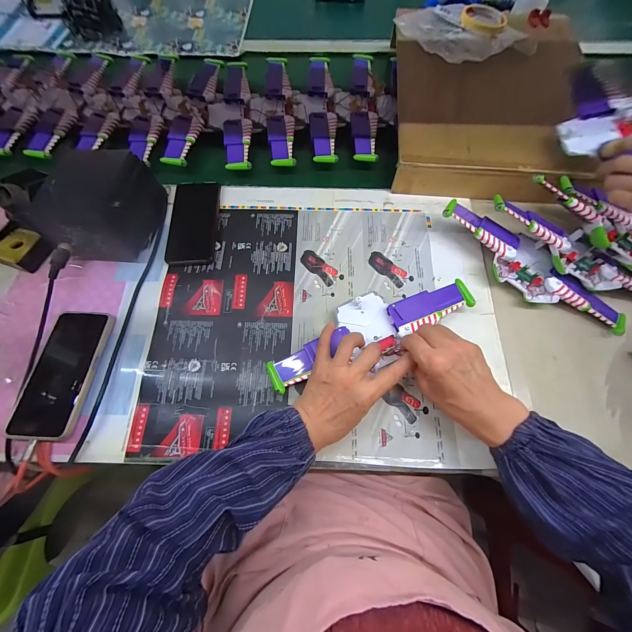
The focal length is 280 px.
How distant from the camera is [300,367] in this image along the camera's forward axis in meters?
0.351

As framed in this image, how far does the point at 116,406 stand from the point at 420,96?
2.190 feet

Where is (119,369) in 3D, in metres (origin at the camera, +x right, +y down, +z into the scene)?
(-0.265, 0.072, 0.377)

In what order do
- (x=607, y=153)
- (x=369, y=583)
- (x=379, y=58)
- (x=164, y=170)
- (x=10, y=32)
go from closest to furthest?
(x=369, y=583) < (x=607, y=153) < (x=164, y=170) < (x=379, y=58) < (x=10, y=32)

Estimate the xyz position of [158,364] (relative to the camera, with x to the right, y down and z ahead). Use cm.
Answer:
(-21.7, 6.6, 38.3)

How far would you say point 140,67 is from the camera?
1.877 ft

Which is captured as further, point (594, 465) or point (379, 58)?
point (379, 58)

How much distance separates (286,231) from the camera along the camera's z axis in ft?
1.508

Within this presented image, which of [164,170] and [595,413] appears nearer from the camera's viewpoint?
[595,413]

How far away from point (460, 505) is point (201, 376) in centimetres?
38.9

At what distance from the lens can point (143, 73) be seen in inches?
22.14

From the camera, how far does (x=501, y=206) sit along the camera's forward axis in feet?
1.269

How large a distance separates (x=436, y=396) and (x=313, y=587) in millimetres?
206

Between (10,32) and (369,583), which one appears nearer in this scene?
(369,583)

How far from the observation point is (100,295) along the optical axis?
41.5 centimetres

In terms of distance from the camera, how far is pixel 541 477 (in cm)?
25.9

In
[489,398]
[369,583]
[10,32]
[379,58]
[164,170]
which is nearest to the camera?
[369,583]

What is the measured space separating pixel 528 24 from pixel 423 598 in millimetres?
925

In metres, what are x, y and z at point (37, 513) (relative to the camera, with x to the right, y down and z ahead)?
(-0.575, 0.408, 0.578)

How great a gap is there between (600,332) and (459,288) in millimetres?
210

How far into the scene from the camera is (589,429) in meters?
0.364

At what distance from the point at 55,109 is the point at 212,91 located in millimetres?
293

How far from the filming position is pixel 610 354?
38.3cm
